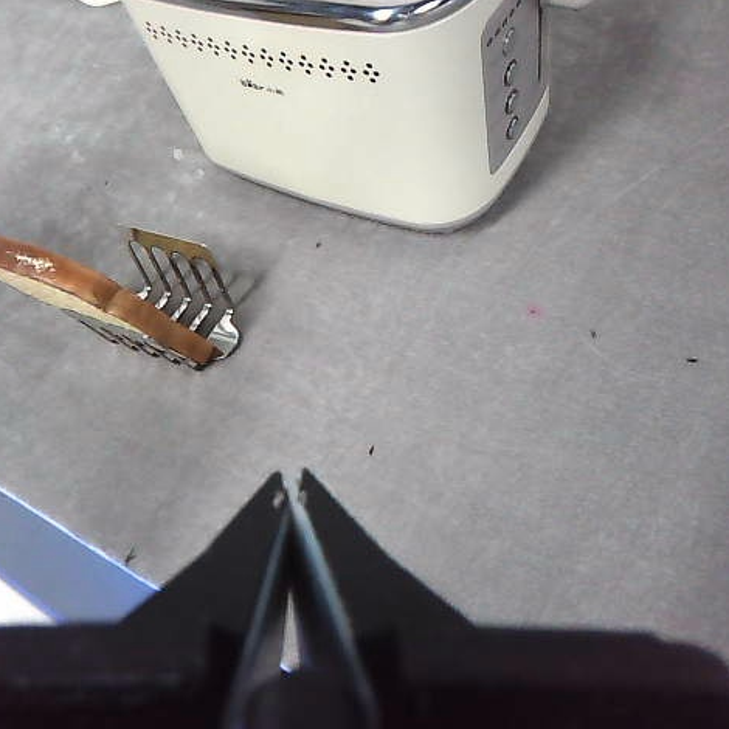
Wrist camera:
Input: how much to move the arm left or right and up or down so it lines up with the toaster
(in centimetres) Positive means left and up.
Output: [-4.9, 6.3]
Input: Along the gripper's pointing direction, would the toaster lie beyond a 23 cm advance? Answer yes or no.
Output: yes
